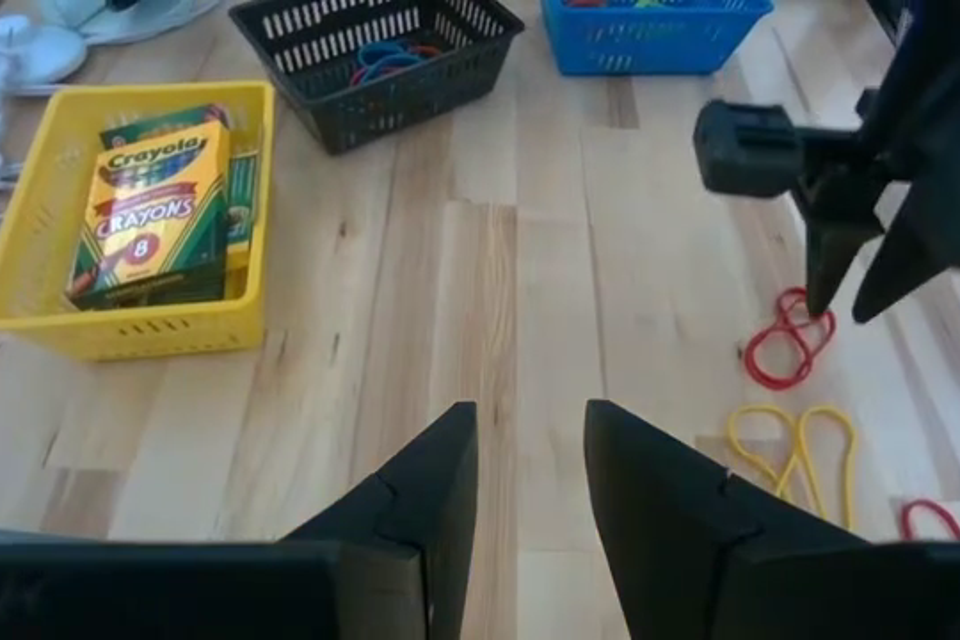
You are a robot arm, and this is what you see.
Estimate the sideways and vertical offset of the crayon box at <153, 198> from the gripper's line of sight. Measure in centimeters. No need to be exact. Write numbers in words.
Eighteen centimetres to the left and two centimetres up.
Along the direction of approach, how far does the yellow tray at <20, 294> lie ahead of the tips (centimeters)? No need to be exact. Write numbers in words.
Fifteen centimetres.
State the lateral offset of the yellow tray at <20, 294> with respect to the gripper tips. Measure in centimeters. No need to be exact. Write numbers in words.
Twenty-two centimetres to the left.
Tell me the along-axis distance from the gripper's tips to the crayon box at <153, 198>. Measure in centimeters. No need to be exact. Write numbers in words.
Nineteen centimetres.
